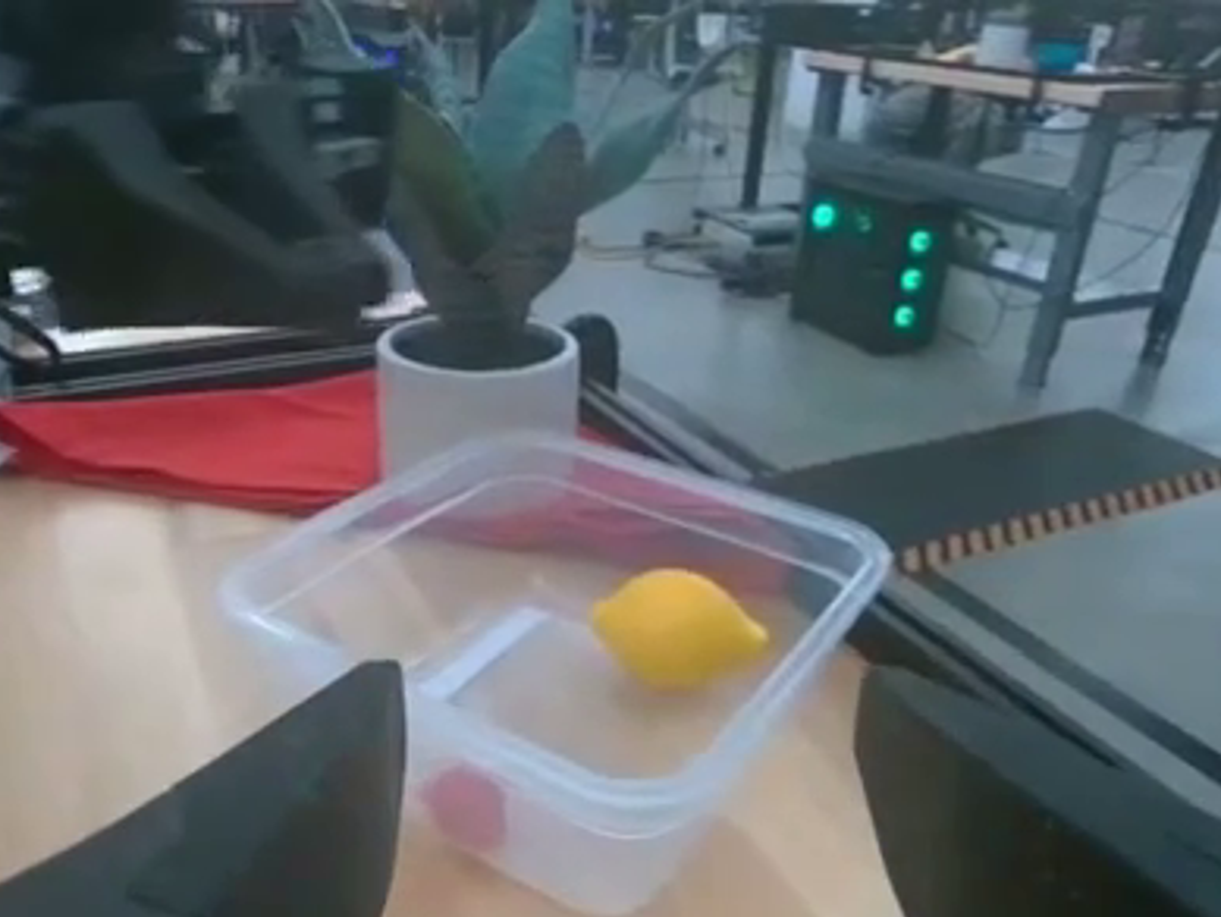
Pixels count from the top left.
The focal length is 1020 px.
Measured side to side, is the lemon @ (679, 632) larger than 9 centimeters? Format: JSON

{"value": false}

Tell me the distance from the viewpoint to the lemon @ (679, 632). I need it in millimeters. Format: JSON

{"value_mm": 359}

